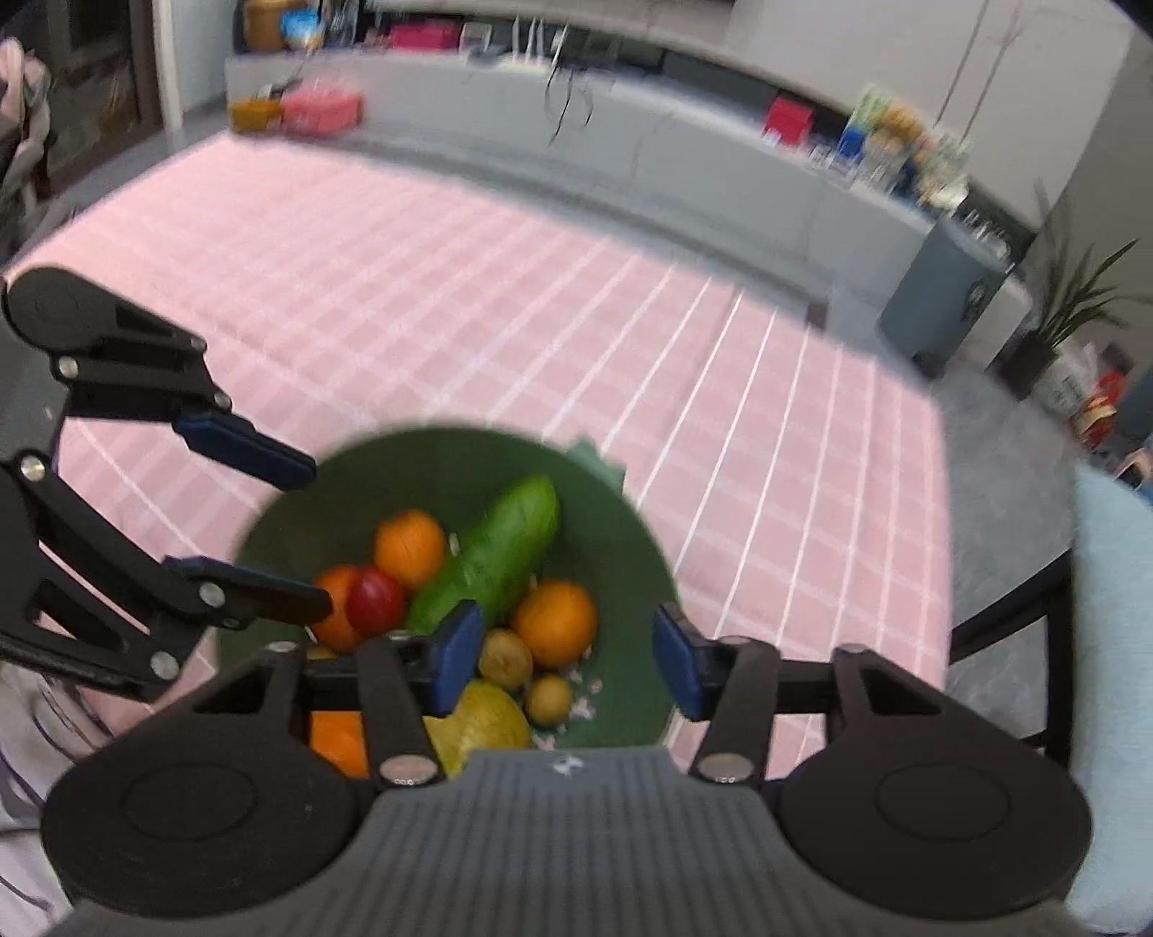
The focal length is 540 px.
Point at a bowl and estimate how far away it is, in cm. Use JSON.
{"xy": [635, 563], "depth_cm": 24.2}
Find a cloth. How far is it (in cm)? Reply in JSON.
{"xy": [433, 289], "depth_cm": 43.7}
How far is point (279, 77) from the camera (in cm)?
156.9
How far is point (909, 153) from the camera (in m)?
1.15
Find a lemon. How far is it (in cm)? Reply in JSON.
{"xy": [483, 724], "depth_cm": 19.6}
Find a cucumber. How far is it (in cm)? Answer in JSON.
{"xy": [498, 558], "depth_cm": 24.2}
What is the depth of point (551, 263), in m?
0.48
